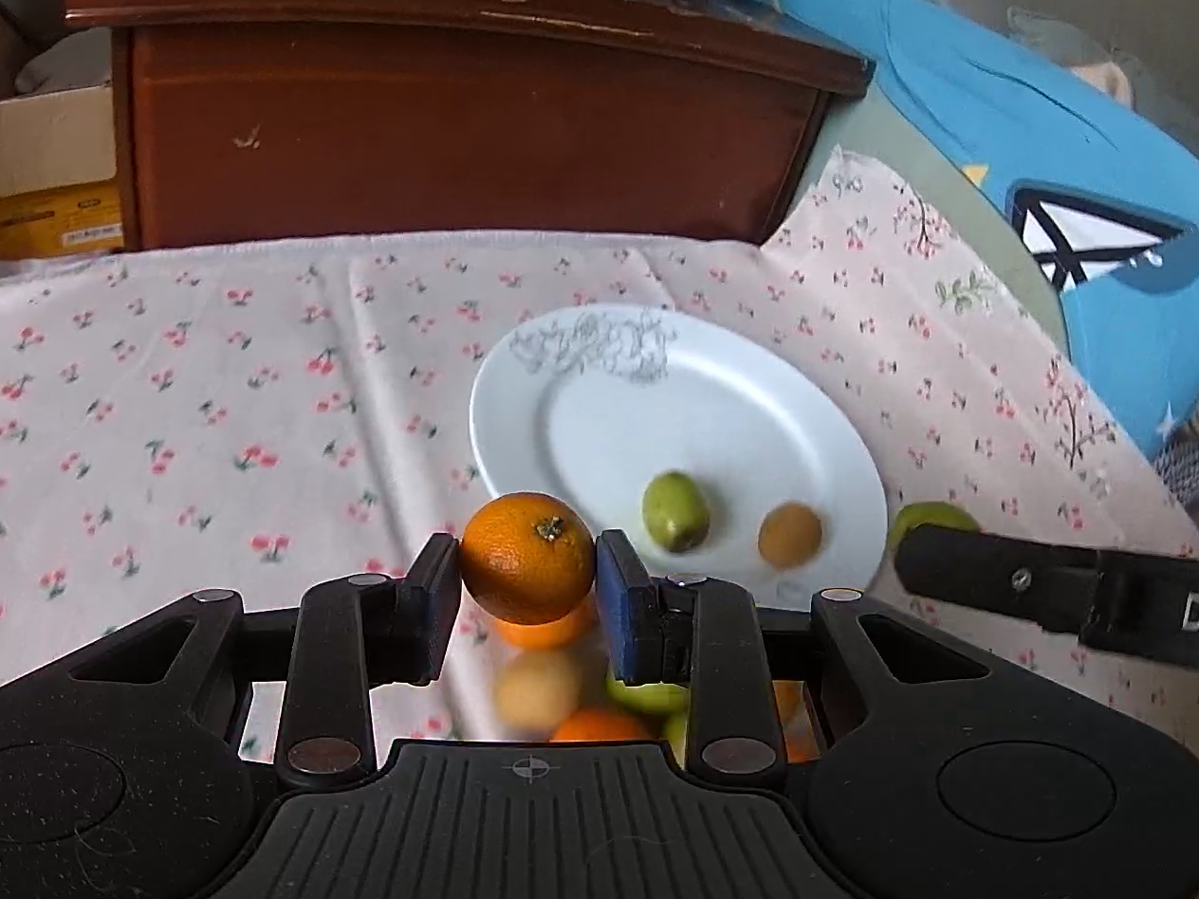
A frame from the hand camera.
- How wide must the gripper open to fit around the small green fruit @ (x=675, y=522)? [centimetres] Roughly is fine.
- around 3 cm
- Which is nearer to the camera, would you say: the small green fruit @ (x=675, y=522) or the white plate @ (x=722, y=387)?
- the small green fruit
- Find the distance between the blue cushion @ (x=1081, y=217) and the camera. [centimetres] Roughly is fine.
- around 30 cm
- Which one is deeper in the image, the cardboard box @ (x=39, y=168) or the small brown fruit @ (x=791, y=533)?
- the cardboard box
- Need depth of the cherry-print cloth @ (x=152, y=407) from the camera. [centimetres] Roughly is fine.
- around 28 cm
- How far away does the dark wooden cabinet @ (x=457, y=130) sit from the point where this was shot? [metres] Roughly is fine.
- around 0.37 m
